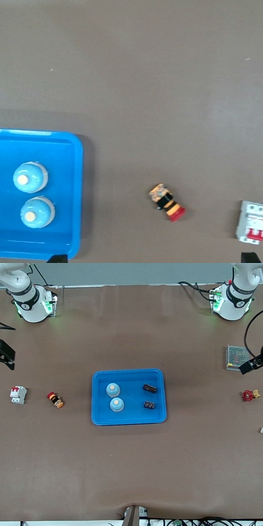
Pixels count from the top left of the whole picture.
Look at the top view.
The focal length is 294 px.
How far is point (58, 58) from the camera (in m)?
0.604
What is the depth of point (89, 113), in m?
0.608
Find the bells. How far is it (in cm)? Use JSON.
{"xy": [31, 177], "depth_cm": 58.0}
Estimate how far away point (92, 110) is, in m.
0.608
